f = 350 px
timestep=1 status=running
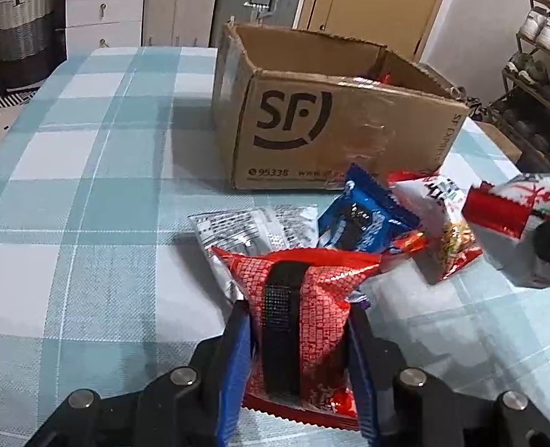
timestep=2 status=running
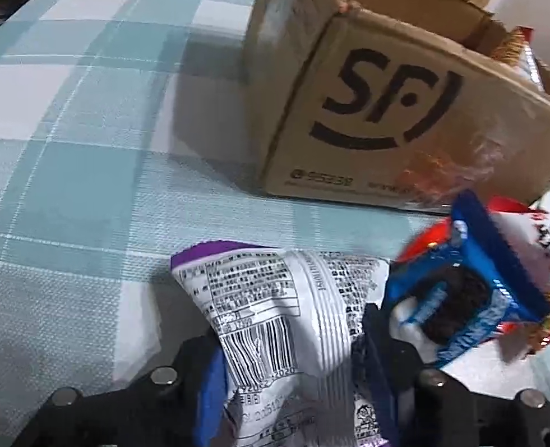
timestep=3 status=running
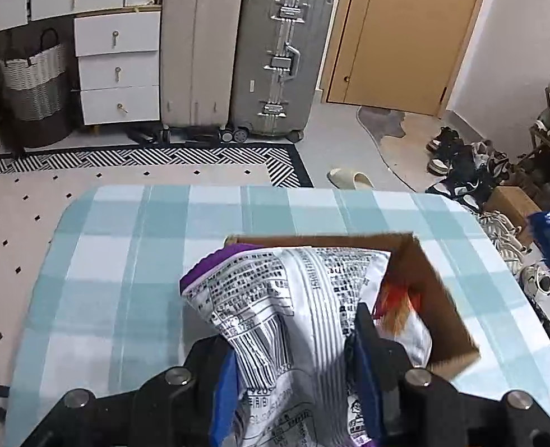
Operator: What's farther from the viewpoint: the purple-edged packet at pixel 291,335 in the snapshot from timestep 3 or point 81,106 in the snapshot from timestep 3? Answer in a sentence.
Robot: Point 81,106 in the snapshot from timestep 3 is farther.
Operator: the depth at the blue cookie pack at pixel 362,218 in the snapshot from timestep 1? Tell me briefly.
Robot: Somewhere near 243 millimetres.
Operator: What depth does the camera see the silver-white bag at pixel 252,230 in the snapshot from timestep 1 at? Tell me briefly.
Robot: Roughly 233 millimetres from the viewpoint.
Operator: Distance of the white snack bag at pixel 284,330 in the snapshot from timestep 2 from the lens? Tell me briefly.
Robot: Around 99 millimetres.
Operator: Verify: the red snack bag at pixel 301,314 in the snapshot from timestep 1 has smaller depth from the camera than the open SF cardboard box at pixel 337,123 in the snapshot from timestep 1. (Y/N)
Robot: Y
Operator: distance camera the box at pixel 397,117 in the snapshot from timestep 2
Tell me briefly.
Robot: 140 millimetres, roughly.
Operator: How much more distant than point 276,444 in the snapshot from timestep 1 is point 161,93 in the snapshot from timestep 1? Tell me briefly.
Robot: About 257 millimetres further away.
